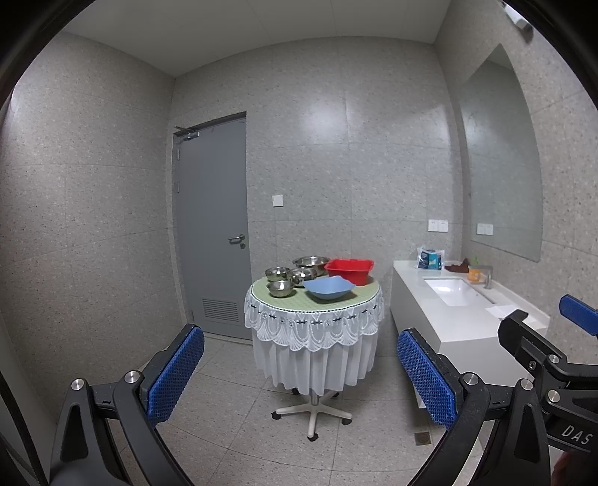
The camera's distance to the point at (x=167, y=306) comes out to 6.7 feet.
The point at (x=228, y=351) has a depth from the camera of 6.1 feet.
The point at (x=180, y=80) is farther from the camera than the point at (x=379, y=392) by 1.7 feet.
